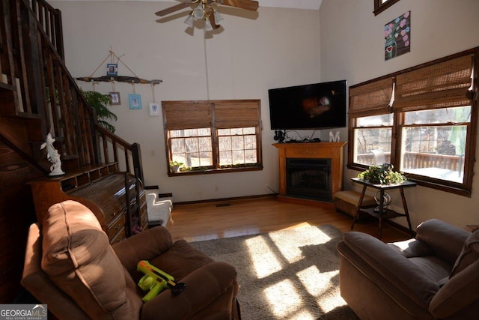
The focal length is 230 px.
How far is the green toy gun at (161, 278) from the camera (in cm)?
143.5
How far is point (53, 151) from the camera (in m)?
2.027
